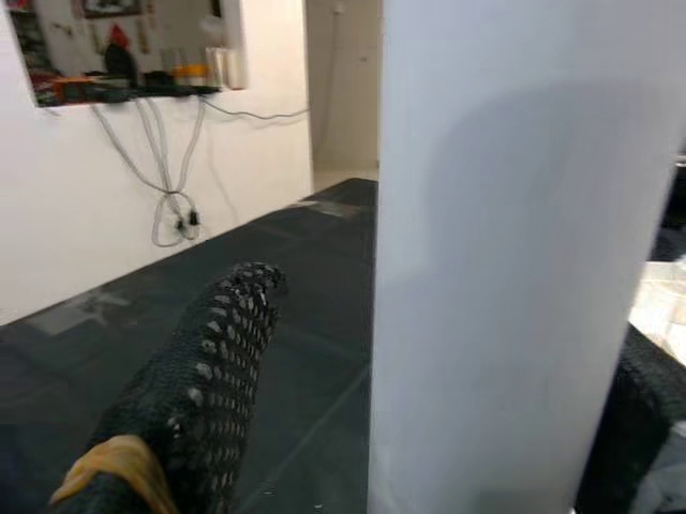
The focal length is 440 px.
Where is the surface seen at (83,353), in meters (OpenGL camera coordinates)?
(-0.268, -0.107, -0.446)

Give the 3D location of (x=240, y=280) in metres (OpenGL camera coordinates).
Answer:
(-0.021, -0.006, -0.088)

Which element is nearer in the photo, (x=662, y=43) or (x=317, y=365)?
(x=662, y=43)

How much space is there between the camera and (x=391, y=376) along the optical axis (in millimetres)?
62

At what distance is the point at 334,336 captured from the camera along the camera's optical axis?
1.533ft

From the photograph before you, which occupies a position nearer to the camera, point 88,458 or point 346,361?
point 88,458

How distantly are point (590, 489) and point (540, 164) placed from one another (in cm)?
5.3

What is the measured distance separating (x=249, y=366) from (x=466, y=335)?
0.129ft

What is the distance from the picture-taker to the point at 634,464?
0.061 m

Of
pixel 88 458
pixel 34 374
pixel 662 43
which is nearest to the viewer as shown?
pixel 662 43

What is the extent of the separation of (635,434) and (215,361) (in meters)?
0.061

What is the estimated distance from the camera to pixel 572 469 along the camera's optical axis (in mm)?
61

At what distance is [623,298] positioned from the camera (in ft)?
0.177

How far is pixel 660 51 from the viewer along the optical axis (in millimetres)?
41

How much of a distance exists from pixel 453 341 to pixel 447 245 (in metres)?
0.012

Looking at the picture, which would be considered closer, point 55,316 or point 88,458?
point 88,458

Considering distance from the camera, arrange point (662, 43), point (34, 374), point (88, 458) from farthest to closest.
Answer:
point (34, 374), point (88, 458), point (662, 43)

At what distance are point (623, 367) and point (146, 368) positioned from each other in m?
0.070

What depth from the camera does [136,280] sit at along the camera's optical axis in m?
0.587

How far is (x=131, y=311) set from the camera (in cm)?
51.7

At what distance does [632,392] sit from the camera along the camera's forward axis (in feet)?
0.199

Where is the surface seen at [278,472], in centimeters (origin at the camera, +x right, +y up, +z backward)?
(-4.8, -16.4, -31.9)
